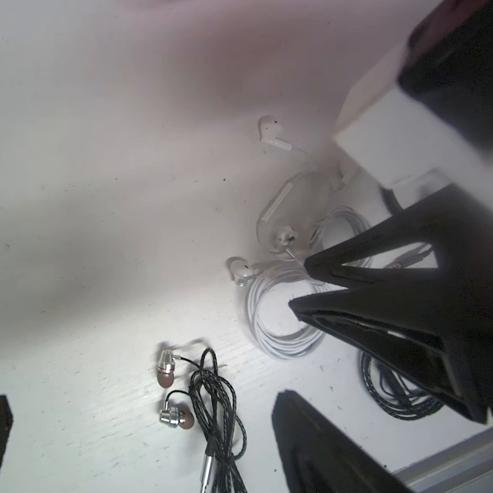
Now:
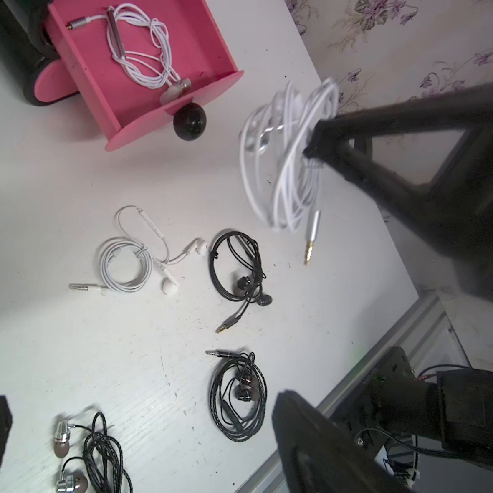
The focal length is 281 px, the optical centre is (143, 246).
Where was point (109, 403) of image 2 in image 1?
[221, 340]
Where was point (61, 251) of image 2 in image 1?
[165, 153]
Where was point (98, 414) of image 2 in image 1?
[208, 350]
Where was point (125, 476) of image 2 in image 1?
[237, 422]
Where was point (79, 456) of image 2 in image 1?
[185, 390]
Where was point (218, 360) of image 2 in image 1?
hidden
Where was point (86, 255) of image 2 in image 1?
[197, 159]
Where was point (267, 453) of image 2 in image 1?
[446, 443]
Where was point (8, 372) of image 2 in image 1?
[108, 289]
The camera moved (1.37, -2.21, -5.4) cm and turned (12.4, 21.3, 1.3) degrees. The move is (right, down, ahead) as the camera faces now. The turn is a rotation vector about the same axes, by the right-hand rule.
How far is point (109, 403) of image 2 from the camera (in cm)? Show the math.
Same point in image 1: (221, 340)
Lens distortion: small, but non-square pixels can throw off triangulation
Depth ~ 24.8 cm
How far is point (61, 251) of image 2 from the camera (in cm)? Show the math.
Same point in image 1: (165, 153)
Lens distortion: small, but non-square pixels can throw off triangulation
Depth ~ 26.2 cm
